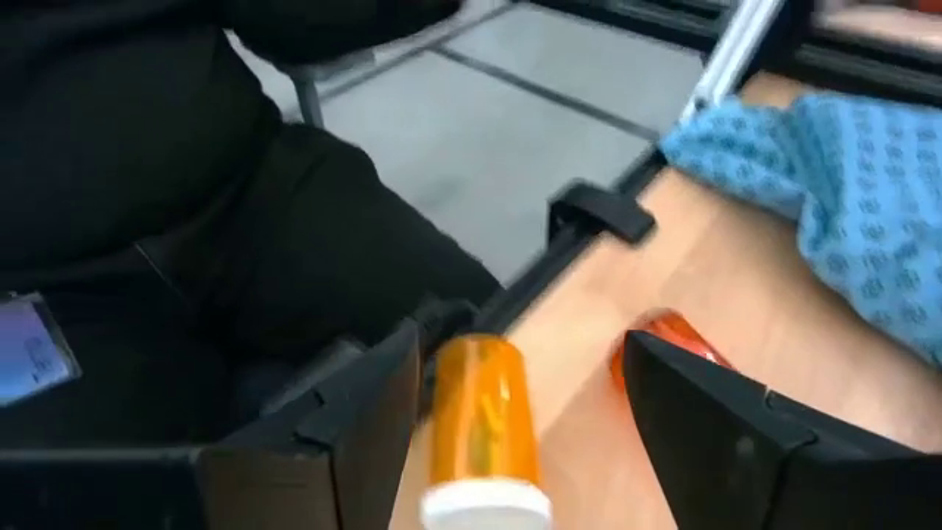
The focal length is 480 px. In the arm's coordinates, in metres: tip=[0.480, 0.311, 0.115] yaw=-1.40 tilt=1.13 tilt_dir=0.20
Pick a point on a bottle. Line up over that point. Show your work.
Bottle: pixel (482, 495)
Spot straight below the gripper: (517, 461)
Error right in the picture ≈ -0.011 m
Error up in the picture ≈ -0.011 m
Picture right, in the arm's axes = (cos(yaw), sin(yaw)) = (cos(-1.40), sin(-1.40)) = (0.170, -0.985)
Picture up, in the arm's axes = (-sin(yaw), cos(yaw)) = (0.985, 0.170)
Move = error right × picture right + error up × picture up = -0.011 × (0.170, -0.985) + (-0.011) × (0.985, 0.170) = (-0.013, 0.009) m
New position = tip + move = (0.480, 0.311) + (-0.013, 0.009) = (0.467, 0.320) m
Length of the move = √((-0.013)² + 0.009²) = 0.016 m
Lined up before moving (within 0.02 m)? 0.016 < 0.02, so yes
